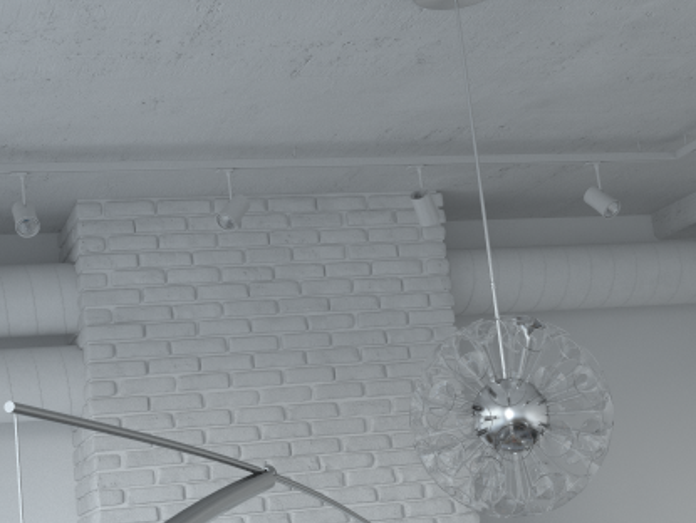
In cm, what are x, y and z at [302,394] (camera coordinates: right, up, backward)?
(-20, -57, -635)

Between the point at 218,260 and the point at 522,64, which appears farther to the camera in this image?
the point at 218,260

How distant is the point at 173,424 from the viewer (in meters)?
6.15

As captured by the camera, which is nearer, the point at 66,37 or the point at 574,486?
the point at 574,486

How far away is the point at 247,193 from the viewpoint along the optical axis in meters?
6.46

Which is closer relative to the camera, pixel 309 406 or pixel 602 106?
pixel 602 106

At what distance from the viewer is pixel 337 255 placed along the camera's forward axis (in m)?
6.54

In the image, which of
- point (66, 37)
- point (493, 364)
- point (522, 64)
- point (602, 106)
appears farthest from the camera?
point (602, 106)

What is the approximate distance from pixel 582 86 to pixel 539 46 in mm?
545

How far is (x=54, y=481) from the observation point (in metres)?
6.52

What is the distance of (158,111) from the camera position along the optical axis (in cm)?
522

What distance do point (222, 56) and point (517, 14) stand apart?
942 mm

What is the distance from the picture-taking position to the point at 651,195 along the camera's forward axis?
735 cm

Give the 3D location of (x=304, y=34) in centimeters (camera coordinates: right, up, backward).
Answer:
(-14, 71, -464)

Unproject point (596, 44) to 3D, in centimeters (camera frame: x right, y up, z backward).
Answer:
(83, 73, -505)

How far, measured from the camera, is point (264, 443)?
6.25m

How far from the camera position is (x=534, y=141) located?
6156mm

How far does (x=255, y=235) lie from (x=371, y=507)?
4.15 feet

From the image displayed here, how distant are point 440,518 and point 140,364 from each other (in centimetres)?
145

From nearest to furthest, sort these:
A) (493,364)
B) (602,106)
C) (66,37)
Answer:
(493,364) < (66,37) < (602,106)

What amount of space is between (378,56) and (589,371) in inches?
57.4

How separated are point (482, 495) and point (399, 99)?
5.67 ft

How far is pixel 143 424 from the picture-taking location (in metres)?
6.10
